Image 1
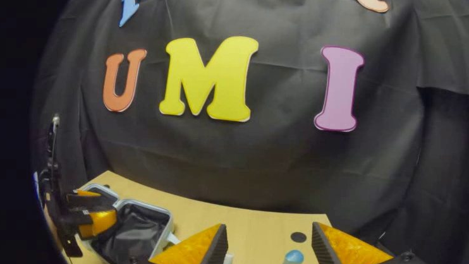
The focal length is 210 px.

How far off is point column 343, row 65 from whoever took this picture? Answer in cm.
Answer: About 56.1cm.
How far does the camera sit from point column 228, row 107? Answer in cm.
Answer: About 68.9cm.
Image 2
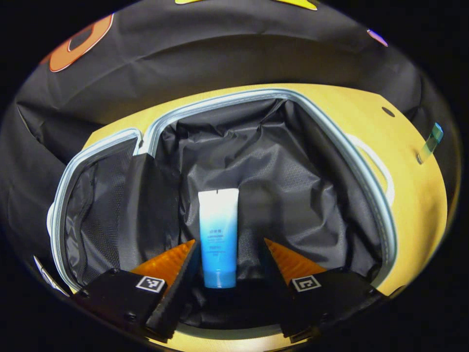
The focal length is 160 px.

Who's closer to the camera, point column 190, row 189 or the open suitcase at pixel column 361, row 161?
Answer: The open suitcase at pixel column 361, row 161.
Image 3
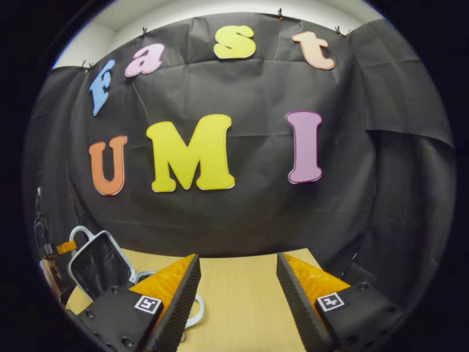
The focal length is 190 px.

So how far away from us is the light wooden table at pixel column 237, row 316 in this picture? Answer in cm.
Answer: About 40.7cm.
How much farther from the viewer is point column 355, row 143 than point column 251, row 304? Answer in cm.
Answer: About 24.7cm.
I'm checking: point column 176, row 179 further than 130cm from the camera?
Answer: No.
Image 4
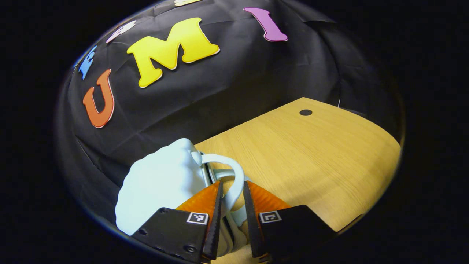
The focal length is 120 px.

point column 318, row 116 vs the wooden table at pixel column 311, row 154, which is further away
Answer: Point column 318, row 116.
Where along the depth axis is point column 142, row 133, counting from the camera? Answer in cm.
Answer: About 39.3cm.
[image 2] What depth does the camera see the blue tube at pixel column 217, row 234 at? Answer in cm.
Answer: About 14.2cm.
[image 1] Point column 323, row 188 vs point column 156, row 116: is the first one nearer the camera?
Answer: Yes.
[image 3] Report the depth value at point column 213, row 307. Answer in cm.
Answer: About 45.6cm.
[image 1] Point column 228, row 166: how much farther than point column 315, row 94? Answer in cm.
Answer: About 11.7cm.
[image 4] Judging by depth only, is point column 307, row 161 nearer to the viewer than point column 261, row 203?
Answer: No.
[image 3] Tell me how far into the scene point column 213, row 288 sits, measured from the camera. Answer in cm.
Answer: About 56.0cm.
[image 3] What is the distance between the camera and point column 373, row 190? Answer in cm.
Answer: About 74.6cm.
